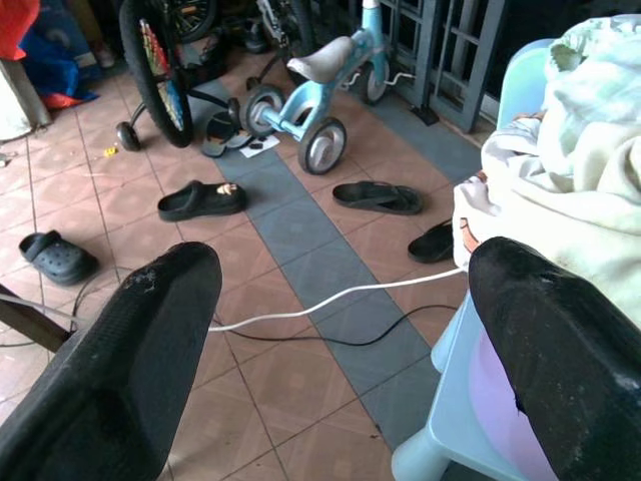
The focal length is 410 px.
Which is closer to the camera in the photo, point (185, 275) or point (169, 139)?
point (185, 275)

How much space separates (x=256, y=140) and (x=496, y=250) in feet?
4.301

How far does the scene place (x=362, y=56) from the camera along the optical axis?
120.0 cm

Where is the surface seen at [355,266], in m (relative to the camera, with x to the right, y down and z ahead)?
(0.080, 0.065, 1.024)

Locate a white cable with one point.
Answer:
(331, 300)

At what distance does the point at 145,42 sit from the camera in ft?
3.778

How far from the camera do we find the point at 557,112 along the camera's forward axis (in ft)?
0.913

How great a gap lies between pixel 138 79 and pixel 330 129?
1.741 feet

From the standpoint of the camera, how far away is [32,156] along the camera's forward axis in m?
1.401

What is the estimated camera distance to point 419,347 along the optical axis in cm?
88.8

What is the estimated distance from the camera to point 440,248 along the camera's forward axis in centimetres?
101.1

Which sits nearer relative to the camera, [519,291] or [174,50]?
[519,291]

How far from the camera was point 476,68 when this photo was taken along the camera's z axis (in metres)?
1.088

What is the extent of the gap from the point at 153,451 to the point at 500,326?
0.233 feet

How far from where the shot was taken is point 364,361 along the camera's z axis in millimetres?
886

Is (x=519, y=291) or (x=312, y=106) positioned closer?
(x=519, y=291)

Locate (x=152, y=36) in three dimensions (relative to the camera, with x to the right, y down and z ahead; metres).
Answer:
(-0.502, -0.601, 1.185)

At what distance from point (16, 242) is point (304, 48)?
3.383ft
